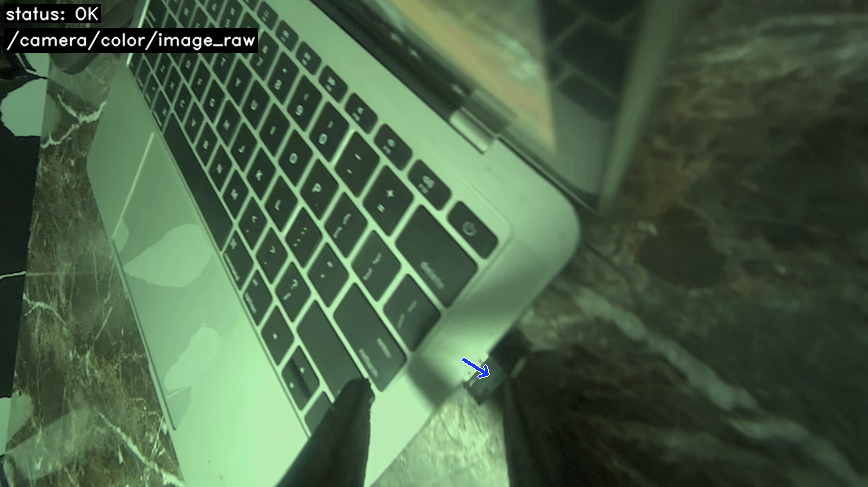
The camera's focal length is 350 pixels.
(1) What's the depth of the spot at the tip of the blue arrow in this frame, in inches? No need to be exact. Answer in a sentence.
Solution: In camera coordinates, the spot at the tip of the blue arrow has a depth of 4 inches.
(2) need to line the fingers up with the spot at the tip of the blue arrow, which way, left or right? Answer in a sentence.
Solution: Aligning the TCP with the spot at the tip of the blue arrow requires a shift to the right.
